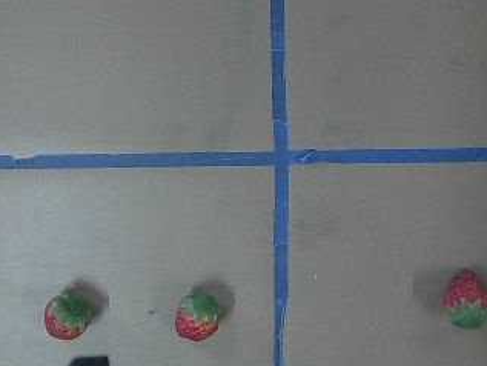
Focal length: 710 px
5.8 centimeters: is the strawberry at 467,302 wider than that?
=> nope
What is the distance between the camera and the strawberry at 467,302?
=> 48.4 centimeters
